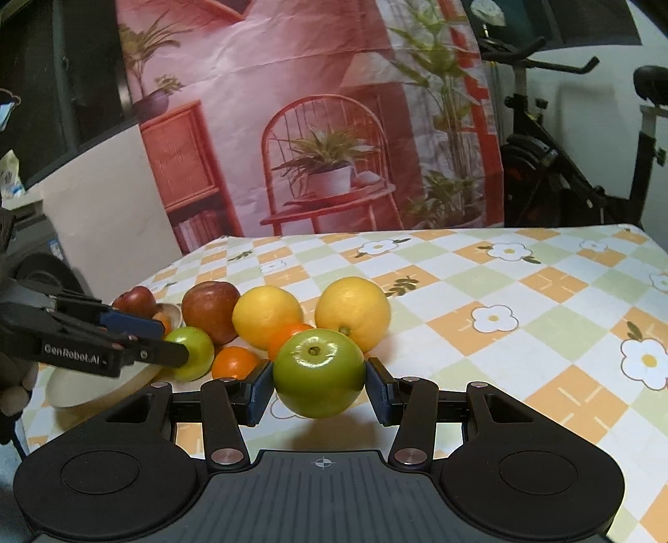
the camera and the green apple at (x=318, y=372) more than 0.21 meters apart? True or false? False.
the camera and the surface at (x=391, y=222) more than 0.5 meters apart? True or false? True.
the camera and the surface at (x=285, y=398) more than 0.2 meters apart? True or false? False.
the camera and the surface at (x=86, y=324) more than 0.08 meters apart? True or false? True.
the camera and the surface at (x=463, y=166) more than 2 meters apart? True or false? False.
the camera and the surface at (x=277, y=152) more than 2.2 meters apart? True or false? False.
